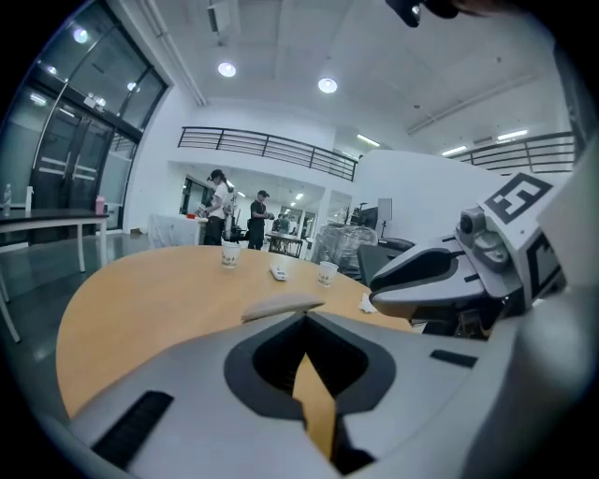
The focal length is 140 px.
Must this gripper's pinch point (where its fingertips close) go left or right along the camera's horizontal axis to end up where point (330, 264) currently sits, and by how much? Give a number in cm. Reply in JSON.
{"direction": "right", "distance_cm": 11.3}

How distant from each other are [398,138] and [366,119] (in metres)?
1.46

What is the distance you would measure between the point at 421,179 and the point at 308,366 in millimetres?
2951

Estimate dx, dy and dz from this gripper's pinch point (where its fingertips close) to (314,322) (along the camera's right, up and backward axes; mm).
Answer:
(1, -3, 21)

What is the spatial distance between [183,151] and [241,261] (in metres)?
5.14

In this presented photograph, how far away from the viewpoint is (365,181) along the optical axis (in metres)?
3.49

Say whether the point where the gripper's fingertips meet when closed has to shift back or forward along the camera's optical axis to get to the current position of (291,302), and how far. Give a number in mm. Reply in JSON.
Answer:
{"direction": "forward", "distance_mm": 128}

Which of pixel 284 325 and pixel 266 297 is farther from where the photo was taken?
pixel 266 297

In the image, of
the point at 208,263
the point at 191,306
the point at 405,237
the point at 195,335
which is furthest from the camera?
the point at 405,237

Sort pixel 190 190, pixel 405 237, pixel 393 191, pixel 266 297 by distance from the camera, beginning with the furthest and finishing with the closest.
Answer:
pixel 190 190
pixel 393 191
pixel 405 237
pixel 266 297

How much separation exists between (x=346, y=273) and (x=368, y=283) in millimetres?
598

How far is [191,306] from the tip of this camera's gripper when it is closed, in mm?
296

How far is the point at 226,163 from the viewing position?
11.507 feet

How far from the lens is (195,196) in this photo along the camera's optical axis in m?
4.74

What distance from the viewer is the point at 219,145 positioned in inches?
133.56

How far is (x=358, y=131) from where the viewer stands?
3.99 metres

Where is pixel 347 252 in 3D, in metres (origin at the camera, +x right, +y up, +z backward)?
(0.435, -0.116, -1.310)

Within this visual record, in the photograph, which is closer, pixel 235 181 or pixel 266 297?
pixel 266 297

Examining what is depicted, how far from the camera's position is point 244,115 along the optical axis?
3.38 metres

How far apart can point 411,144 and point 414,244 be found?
522.2 centimetres

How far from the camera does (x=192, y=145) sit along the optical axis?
3.24 metres

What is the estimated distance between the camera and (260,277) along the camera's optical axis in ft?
1.64

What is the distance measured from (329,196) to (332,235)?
2.96 metres

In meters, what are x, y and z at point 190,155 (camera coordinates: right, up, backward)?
(-3.390, 2.568, -3.273)

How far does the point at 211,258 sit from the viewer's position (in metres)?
0.55

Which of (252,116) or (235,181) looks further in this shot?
(235,181)

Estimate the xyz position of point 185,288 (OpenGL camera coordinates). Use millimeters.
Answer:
(-299, -126, -294)
